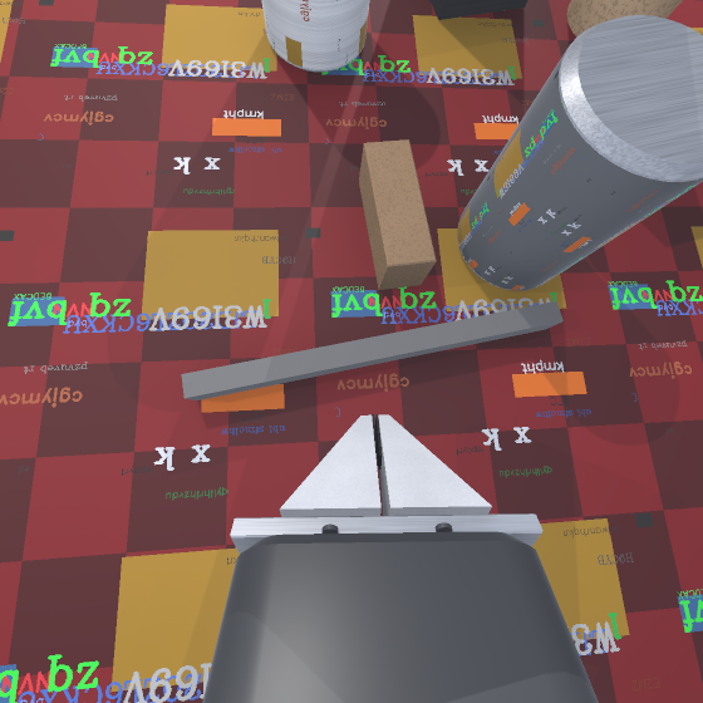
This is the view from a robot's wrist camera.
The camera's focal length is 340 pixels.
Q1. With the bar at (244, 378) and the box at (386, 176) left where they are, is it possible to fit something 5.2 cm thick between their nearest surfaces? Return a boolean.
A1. False

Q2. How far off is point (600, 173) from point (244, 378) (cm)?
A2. 18.0 cm

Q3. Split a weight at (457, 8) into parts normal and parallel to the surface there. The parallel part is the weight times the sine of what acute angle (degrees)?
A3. 90 deg

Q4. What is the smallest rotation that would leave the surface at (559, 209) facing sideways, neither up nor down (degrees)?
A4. 0 deg

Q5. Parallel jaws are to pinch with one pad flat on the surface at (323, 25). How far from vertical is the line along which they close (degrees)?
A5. 90 deg

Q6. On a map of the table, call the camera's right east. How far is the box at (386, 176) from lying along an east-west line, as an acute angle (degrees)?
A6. 81 deg

